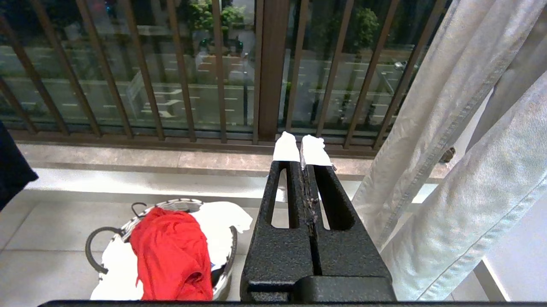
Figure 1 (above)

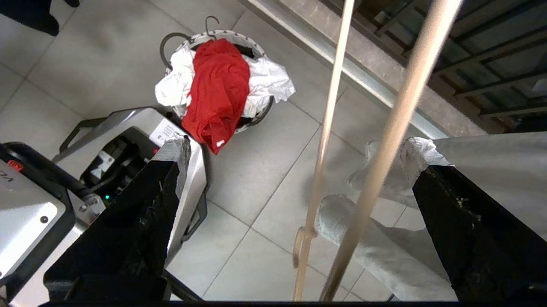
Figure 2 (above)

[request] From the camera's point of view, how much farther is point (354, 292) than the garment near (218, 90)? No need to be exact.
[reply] I'd say 51 cm.
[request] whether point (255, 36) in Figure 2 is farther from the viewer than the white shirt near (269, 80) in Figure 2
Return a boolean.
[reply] True
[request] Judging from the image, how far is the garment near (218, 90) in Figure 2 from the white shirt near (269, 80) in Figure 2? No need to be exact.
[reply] They're about 19 cm apart.
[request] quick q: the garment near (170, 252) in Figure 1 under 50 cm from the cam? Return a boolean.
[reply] False
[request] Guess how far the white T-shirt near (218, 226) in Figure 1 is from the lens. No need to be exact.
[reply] The depth is 88 cm.
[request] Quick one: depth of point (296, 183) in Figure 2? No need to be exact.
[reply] That's 142 cm.
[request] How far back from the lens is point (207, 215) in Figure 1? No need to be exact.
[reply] Maybe 92 cm.
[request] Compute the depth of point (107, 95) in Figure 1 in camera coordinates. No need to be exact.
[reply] Around 107 cm.
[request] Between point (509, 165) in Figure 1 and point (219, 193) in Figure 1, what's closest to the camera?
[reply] Point (509, 165) in Figure 1, by the look of it.
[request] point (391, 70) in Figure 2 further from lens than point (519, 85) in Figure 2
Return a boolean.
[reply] True
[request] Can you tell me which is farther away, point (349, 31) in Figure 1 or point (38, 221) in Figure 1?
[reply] Point (38, 221) in Figure 1, it's more distant.
